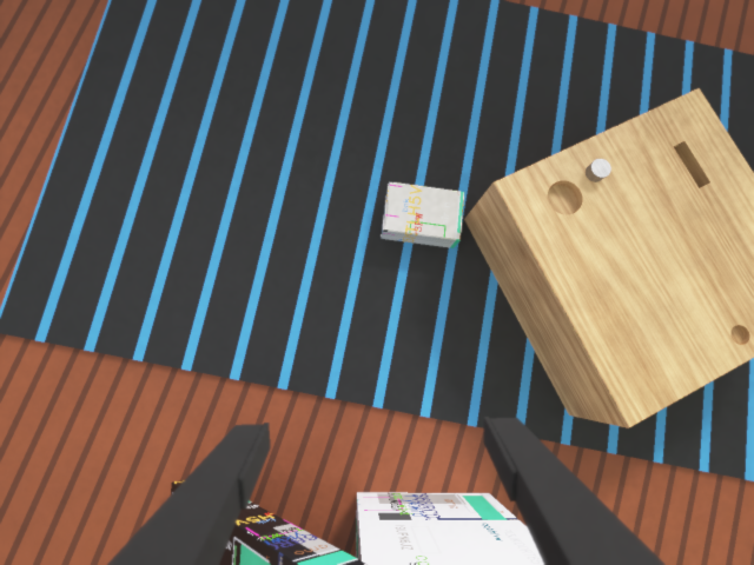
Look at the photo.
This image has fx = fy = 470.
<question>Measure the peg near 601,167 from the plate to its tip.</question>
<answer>8 mm</answer>
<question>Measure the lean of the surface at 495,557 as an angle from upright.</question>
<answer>0°</answer>
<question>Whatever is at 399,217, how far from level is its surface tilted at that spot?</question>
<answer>0°</answer>
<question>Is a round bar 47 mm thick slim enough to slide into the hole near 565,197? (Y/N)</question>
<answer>N</answer>
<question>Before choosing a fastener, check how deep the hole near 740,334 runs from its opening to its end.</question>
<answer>5 mm</answer>
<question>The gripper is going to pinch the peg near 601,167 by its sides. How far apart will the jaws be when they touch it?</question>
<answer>12 mm</answer>
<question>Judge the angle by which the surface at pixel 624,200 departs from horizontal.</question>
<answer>0°</answer>
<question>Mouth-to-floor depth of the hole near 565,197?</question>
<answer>7 mm</answer>
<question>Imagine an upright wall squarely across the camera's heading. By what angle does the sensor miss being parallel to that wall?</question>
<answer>79°</answer>
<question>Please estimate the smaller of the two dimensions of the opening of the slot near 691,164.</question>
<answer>9 mm</answer>
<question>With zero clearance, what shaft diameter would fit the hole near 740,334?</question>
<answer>12 mm</answer>
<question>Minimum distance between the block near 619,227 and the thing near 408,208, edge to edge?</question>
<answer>6 mm</answer>
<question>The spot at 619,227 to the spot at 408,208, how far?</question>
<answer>134 mm</answer>
